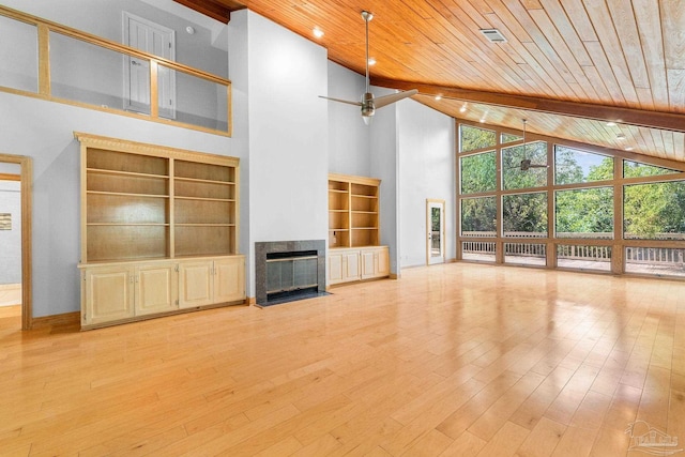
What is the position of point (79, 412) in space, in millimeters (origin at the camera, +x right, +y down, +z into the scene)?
(-1828, 1281, 2191)

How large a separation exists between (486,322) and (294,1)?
5.45m

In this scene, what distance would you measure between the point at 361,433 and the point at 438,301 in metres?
3.77

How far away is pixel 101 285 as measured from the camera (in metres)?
4.04

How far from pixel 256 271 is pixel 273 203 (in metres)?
1.22

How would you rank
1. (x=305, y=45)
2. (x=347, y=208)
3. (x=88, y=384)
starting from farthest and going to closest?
(x=347, y=208), (x=305, y=45), (x=88, y=384)

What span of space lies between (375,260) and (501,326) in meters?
3.73

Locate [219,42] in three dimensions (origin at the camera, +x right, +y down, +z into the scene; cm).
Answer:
(-237, -360, 609)

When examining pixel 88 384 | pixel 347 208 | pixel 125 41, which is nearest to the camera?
pixel 88 384

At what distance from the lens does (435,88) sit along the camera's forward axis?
684 cm

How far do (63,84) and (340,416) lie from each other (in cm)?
581

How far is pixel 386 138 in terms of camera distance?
786cm

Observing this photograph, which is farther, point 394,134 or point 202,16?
point 394,134

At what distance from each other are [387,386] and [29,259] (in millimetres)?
4669

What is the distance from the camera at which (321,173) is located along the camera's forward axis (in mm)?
6340

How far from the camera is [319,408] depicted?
7.29 ft

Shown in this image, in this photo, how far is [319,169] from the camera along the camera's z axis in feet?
20.7

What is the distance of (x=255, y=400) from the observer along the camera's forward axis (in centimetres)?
233

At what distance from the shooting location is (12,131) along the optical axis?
3.88 meters

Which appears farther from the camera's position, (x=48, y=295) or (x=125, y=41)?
(x=125, y=41)

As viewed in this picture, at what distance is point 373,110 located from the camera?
4582mm

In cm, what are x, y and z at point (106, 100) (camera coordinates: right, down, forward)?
(-369, -201, 492)

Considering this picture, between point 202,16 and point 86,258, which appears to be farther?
point 202,16
